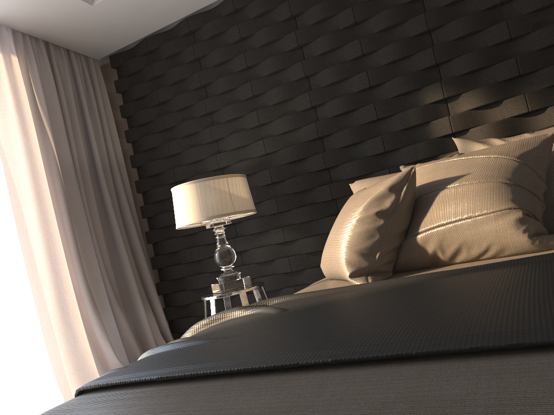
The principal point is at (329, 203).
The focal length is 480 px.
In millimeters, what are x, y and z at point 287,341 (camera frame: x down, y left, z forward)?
(303, 93, 1037)

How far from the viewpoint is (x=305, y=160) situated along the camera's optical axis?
3.06 metres

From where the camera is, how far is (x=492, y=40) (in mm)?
2539

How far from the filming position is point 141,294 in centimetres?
346

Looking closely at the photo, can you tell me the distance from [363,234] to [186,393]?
2.92ft

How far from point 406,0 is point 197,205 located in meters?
1.65

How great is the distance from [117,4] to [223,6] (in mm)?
670

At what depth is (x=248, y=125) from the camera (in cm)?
321

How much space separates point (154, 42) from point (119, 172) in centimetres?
100

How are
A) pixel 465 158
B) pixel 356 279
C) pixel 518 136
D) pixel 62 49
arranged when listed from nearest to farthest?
1. pixel 356 279
2. pixel 465 158
3. pixel 518 136
4. pixel 62 49

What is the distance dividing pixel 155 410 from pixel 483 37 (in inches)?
94.3

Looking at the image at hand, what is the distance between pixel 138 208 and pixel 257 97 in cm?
140

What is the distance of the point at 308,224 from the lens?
308 cm

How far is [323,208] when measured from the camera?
9.90ft

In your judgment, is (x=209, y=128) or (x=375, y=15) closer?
(x=375, y=15)

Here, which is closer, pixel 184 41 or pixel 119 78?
pixel 184 41

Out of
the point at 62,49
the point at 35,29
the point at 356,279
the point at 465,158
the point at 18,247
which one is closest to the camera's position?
the point at 356,279

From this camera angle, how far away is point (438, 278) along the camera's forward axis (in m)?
1.34

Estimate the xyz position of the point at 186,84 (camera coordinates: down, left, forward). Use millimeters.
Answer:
(-852, 1024, 3426)

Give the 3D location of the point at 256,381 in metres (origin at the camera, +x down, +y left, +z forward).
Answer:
(0.35, 0.14, 0.92)

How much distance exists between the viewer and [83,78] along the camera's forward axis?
3551 mm

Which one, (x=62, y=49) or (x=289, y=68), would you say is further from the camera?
(x=62, y=49)

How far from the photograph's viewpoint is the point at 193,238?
3.49m
